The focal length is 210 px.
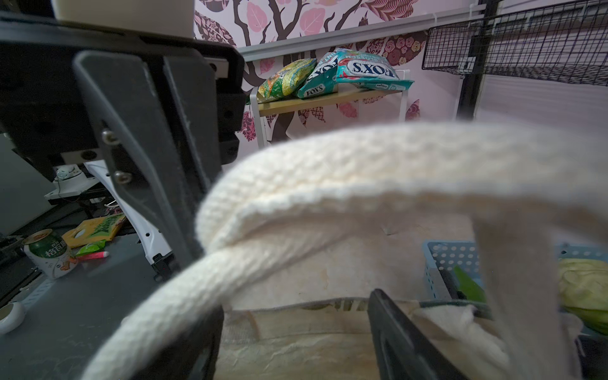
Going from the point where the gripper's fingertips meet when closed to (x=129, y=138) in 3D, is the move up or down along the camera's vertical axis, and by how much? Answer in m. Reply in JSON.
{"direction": "up", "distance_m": 0.064}

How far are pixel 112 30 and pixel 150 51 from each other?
20 millimetres

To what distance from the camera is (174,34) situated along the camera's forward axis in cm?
10.5

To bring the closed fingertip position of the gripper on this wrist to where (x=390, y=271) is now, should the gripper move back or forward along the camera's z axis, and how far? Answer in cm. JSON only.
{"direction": "forward", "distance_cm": 35.9}

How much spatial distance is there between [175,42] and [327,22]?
0.54 m

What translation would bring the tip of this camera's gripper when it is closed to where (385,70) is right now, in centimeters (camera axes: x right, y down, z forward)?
(16.2, -23.2, 28.2)

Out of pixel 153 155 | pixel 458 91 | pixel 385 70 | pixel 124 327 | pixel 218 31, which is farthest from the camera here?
pixel 458 91

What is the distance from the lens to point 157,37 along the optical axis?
0.10m

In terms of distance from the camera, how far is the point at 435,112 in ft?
2.11

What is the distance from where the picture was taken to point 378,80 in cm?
37.0

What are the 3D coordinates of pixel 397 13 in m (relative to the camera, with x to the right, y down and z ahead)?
(0.257, -0.392, 0.532)

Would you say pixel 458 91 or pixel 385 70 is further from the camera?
pixel 458 91

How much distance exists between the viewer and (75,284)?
1.760 ft

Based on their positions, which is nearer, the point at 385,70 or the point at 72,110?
the point at 72,110

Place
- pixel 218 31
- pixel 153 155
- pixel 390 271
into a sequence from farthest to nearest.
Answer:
pixel 218 31 → pixel 390 271 → pixel 153 155

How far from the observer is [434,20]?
0.52 meters

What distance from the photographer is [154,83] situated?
93mm

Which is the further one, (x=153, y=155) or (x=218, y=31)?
(x=218, y=31)

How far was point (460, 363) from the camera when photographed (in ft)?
0.41

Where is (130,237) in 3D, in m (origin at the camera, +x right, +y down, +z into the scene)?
(-0.523, 0.171, 0.676)

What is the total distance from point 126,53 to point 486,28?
0.76m

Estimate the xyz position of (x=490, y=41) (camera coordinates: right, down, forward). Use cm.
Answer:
(49.1, -32.4, 53.1)

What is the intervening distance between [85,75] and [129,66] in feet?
0.04

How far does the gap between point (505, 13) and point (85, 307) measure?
114.3 cm

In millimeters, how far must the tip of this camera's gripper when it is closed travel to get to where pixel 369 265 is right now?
433

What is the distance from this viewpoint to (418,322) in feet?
0.46

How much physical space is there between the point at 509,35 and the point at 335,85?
1.468 ft
